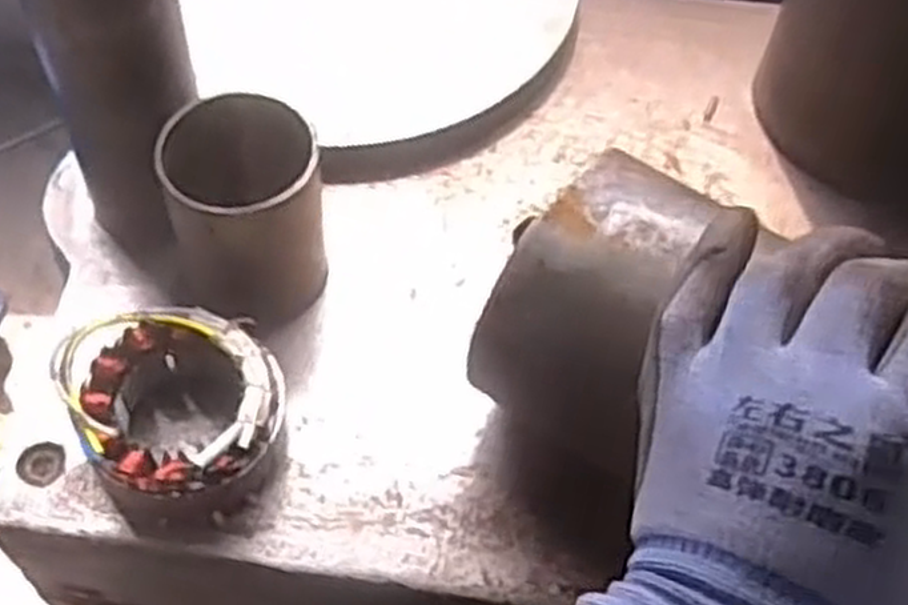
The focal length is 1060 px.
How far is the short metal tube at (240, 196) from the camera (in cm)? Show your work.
Edge pixels: (240, 92), (240, 317)
Physical size ≈ 10.1 cm
Size in the image = 317 − 92 = 225 px
Distance from the camera = focal length × physical size / size in the image = 1060 × 10.1 / 225 = 47.6 cm
